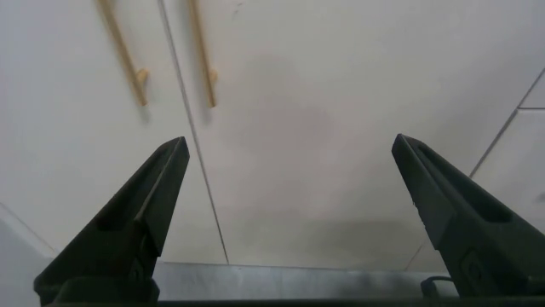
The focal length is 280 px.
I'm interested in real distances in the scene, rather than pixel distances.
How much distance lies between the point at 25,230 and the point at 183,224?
32.3 cm

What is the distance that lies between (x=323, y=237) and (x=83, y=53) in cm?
47.7

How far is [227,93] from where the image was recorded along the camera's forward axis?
1.064 feet

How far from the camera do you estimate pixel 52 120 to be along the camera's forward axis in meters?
0.355

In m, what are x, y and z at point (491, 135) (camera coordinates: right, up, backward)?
(0.285, 0.027, -0.355)

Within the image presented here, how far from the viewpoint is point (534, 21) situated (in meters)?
0.261

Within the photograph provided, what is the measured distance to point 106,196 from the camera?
0.467 meters

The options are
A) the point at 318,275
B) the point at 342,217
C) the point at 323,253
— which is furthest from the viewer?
the point at 318,275

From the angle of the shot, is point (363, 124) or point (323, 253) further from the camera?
point (323, 253)

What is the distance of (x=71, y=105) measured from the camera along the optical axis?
0.338 meters

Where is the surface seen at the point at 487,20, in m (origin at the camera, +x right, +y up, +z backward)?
(0.205, 0.129, -0.260)

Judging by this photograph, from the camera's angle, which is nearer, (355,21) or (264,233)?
(355,21)

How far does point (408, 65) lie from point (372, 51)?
4.4cm

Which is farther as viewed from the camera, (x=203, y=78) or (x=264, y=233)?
(x=264, y=233)

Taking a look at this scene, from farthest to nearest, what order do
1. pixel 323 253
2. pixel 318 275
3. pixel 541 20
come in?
pixel 318 275 → pixel 323 253 → pixel 541 20

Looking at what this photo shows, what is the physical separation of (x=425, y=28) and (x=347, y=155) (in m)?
0.178

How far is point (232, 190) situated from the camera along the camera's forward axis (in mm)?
451

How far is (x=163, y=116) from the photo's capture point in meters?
0.349

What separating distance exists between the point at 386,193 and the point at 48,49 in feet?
1.566

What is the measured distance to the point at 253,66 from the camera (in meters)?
0.299

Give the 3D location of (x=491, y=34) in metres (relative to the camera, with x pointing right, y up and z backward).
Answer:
(0.216, 0.119, -0.269)

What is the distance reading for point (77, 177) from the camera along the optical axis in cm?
43.3

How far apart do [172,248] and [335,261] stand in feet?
1.189
